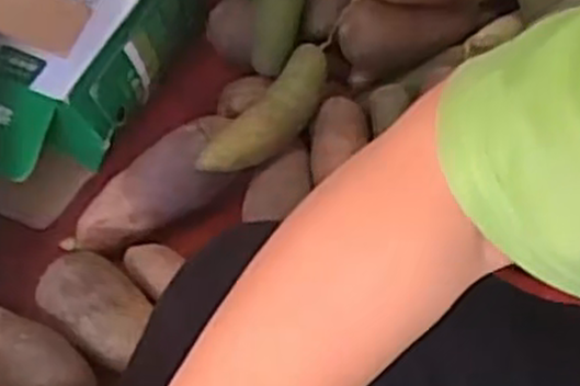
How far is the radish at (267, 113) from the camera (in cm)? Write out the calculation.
Edges: (322, 47), (202, 172)
True span ≈ 18.5 cm
Span in pixels = √((322 - 202)² + (172 - 47)²) = 173 px
Focal length ≈ 840 px
Distance from the camera = focal length × true span / span in pixels = 840 × 18.5 / 173 = 89.8 cm
